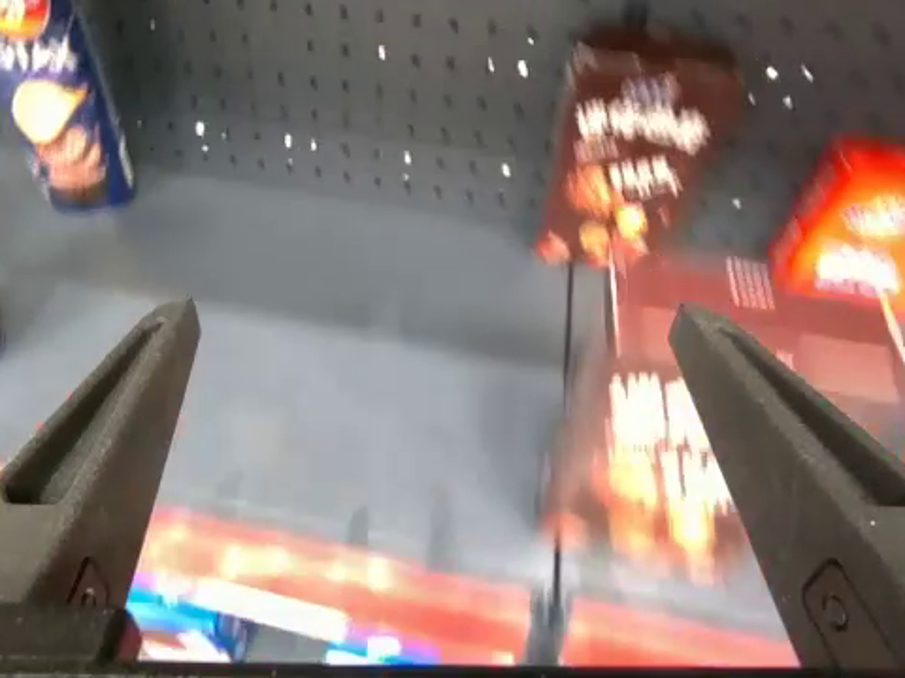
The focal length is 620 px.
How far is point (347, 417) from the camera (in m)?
0.344
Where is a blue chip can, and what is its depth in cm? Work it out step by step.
Pixel: (34, 55)
Endpoints: (12, 114), (101, 79)
Span in pixels = sqrt((101 - 12)^2 + (114 - 79)^2) = 96 px
Actual span: about 6.4 cm
Depth = focal length * actual span / span in pixels = 620 * 6.4 / 96 = 41.3 cm
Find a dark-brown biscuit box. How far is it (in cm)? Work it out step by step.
Pixel: (651, 102)
Endpoints: (558, 141), (702, 163)
Span in pixels = sqrt((702 - 558)^2 + (163 - 141)^2) = 146 px
Actual span: about 9.4 cm
Depth = focal length * actual span / span in pixels = 620 * 9.4 / 146 = 39.9 cm
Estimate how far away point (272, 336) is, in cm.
38.4
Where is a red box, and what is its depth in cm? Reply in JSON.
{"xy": [894, 228], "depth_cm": 39.0}
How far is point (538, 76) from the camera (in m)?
0.422
